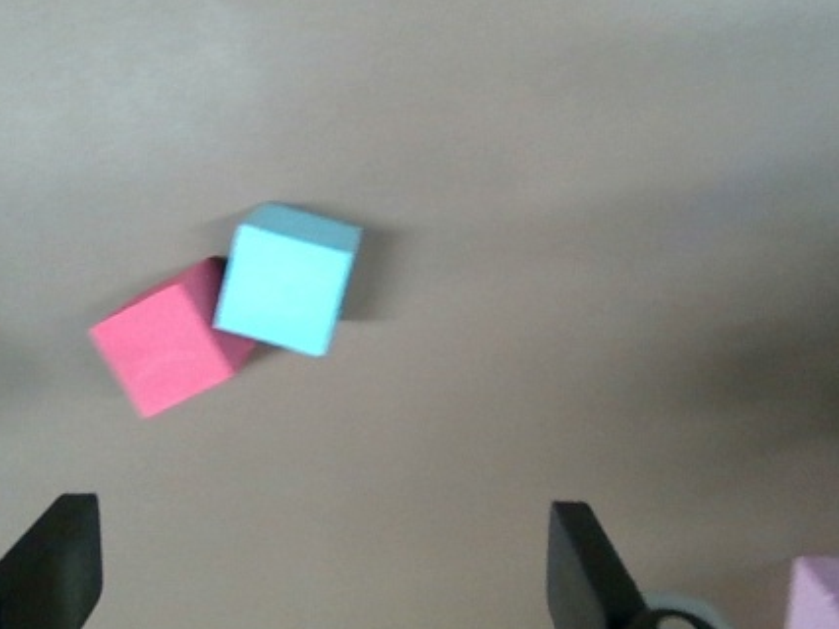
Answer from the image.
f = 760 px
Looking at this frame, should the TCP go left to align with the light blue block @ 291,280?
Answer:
Yes.
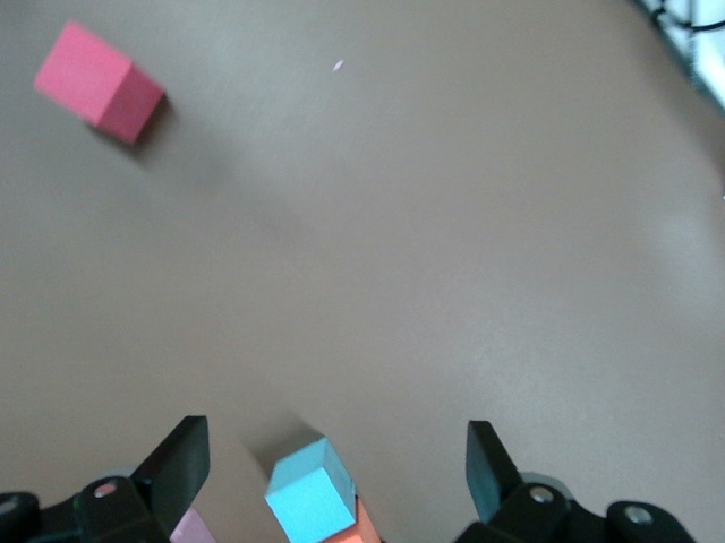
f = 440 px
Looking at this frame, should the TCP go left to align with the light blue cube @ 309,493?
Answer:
Yes.
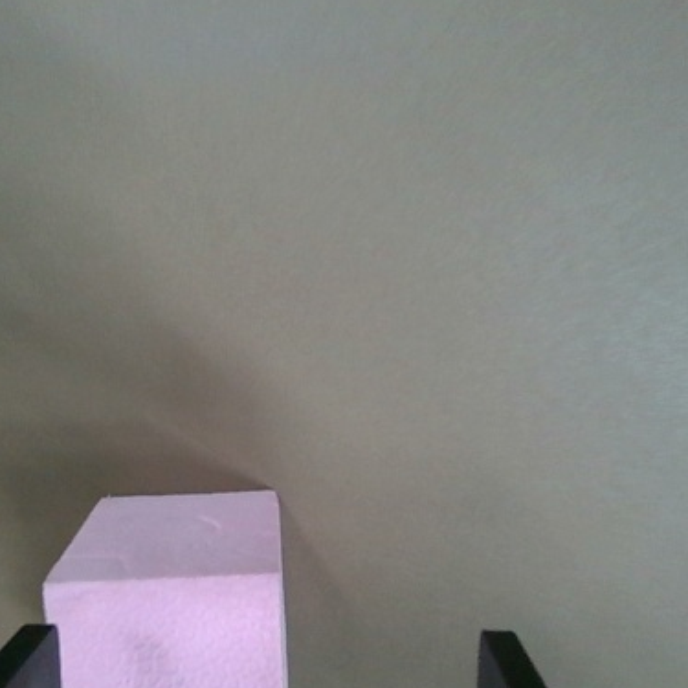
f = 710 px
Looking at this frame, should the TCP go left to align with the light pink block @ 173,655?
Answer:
Yes.
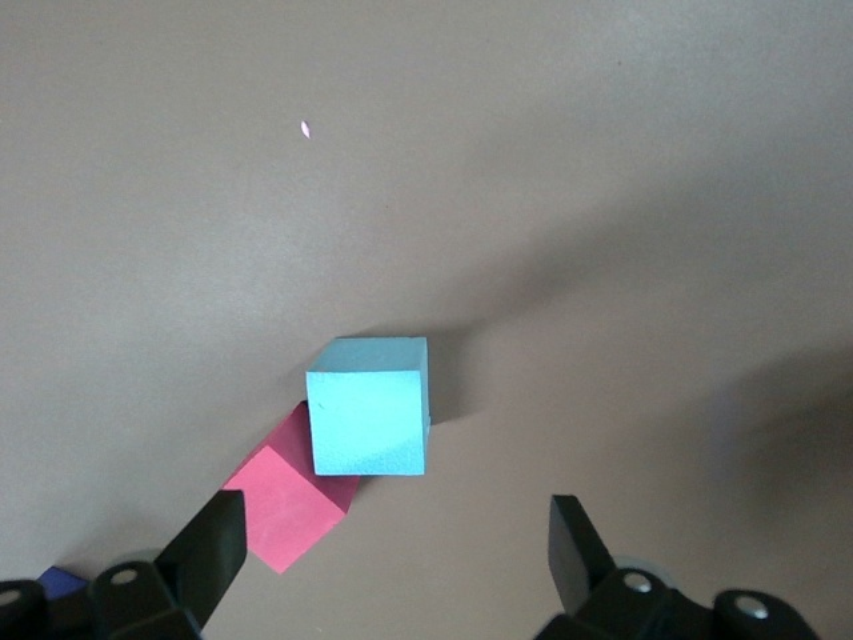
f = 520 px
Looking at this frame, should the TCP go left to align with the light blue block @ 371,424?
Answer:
Yes.
